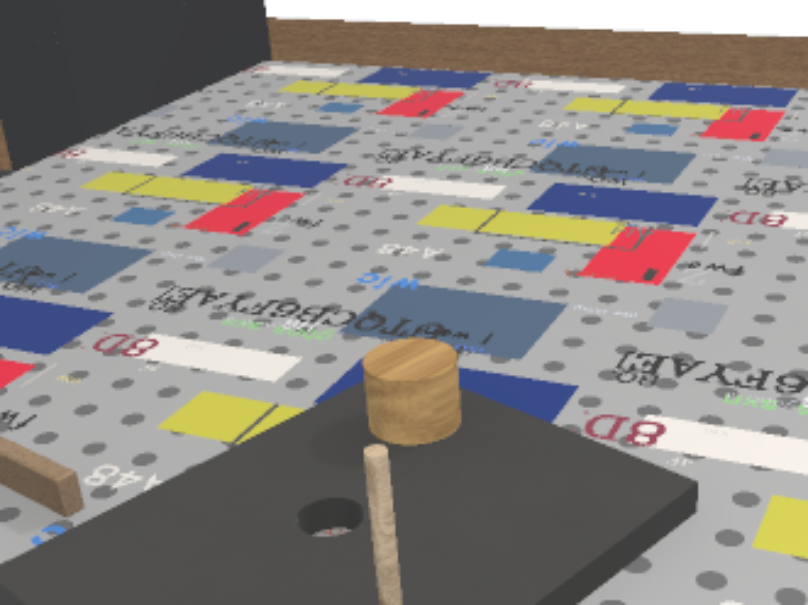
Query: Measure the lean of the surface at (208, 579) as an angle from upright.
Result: approximately 90°
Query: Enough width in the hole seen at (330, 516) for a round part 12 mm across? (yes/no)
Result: yes
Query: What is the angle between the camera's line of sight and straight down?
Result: approximately 66°
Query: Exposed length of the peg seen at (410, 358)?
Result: approximately 25 mm
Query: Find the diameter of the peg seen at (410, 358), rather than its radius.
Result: approximately 33 mm
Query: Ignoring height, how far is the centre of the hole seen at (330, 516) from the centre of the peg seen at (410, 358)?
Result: approximately 64 mm
